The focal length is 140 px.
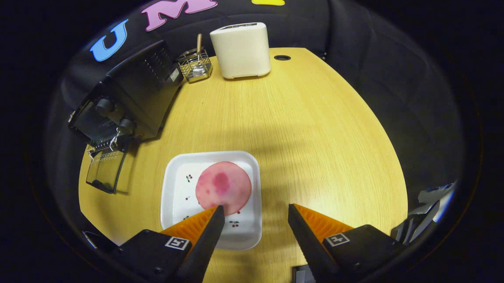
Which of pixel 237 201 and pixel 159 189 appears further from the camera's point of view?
pixel 159 189

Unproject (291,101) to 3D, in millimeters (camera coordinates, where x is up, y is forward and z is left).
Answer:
(93, 270, -80)

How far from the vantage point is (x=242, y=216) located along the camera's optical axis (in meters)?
0.164

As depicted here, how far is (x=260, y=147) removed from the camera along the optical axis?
0.221 m

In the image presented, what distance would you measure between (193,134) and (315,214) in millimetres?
248

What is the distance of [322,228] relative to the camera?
79 mm

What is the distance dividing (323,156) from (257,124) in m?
0.126

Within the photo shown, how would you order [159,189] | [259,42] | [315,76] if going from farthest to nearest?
[315,76], [259,42], [159,189]

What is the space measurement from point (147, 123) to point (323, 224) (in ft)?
1.030

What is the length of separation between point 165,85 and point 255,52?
0.723 ft

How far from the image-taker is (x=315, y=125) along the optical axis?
230 mm

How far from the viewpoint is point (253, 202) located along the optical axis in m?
0.174

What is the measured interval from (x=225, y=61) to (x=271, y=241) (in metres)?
0.396

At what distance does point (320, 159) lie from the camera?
195 mm

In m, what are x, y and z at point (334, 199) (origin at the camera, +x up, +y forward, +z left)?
(-0.090, 0.157, -0.113)

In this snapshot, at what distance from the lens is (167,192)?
0.186 meters

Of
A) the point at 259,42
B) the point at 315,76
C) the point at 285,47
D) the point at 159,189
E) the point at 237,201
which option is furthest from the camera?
the point at 285,47

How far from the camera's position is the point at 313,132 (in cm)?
22.3

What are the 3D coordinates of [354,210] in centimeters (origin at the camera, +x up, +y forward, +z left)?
(-11.0, 14.0, -14.6)

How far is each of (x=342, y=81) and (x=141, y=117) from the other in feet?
1.552

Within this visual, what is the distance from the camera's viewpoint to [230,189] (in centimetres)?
18.4

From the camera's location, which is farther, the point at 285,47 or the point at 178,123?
the point at 285,47

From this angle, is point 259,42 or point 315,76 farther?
point 315,76
